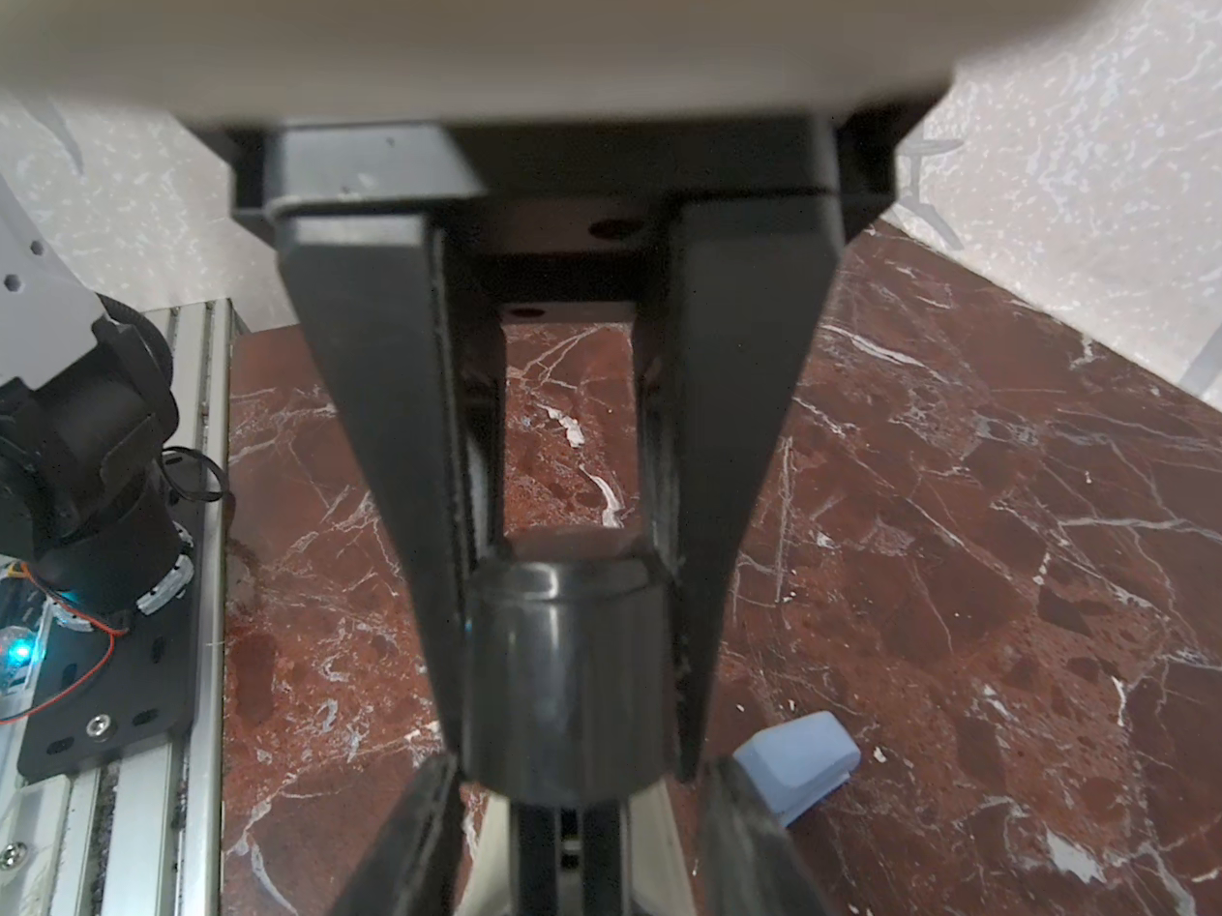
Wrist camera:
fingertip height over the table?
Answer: The drop is 21.2 centimetres.
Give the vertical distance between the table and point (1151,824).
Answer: Its height is 0.0 centimetres.
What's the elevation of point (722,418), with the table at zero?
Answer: It's 25.8 centimetres up.
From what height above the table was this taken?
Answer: The camera is at 31.1 centimetres.
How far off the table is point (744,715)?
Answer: Its height is 0.0 centimetres.
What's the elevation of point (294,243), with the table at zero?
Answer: Its height is 27.6 centimetres.
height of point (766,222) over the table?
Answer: It's 27.8 centimetres up.
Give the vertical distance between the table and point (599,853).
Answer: It's 22.2 centimetres up.
